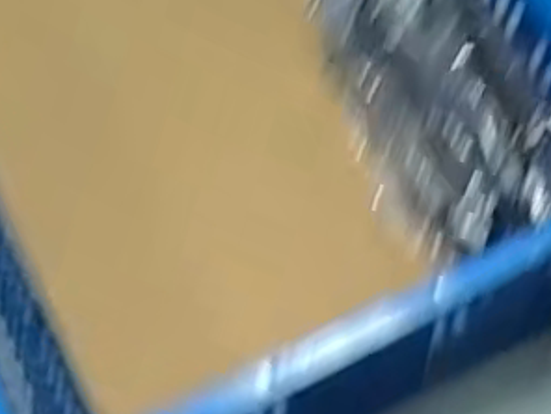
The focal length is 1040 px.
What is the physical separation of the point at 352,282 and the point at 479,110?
0.171 metres

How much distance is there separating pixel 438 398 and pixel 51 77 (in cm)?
51.3

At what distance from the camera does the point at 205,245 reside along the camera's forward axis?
831 mm

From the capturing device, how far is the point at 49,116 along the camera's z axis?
0.794m

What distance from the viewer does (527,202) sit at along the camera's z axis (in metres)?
0.739

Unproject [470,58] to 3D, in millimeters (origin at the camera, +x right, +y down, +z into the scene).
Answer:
(145, -110, 770)

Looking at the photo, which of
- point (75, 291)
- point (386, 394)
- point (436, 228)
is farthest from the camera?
point (386, 394)

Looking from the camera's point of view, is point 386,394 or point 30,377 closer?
point 30,377

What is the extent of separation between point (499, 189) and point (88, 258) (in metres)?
0.324

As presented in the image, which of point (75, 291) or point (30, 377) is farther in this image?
point (75, 291)

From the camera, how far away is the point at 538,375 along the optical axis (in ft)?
3.422

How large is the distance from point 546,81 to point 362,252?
7.70 inches

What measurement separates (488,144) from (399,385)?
365 mm

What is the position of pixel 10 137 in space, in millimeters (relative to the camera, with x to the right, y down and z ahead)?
(-197, -52, 799)

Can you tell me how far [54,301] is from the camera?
83.4 centimetres

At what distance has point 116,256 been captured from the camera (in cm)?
83.0

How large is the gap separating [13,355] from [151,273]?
0.435 ft

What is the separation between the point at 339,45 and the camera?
0.821m

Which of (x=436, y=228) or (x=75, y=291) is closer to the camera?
(x=436, y=228)

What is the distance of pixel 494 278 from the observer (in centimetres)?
66.9

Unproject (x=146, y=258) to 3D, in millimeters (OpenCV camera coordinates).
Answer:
(-102, 41, 833)

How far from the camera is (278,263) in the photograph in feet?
2.734

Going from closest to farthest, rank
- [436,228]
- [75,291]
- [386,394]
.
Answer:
1. [436,228]
2. [75,291]
3. [386,394]
